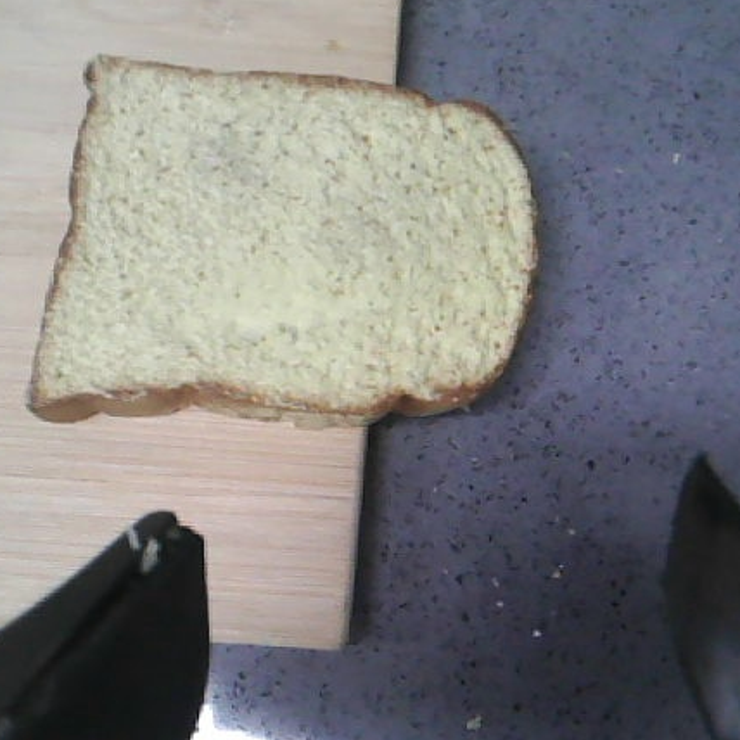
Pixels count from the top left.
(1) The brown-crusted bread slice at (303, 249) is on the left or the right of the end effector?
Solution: left
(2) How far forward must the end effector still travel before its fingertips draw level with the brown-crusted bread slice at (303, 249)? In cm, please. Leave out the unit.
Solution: 15.1
